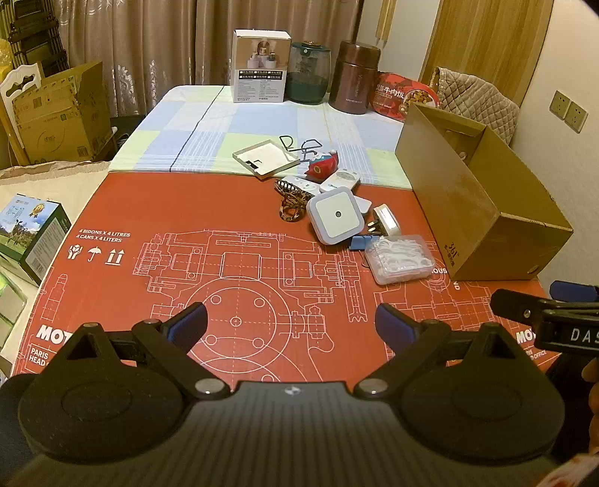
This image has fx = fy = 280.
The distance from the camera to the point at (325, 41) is 130.0 cm.
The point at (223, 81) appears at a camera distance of 139.7 cm.
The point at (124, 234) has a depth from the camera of 33.6 cm.
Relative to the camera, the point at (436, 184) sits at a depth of 39.3 cm.
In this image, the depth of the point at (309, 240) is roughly 37.1 cm.
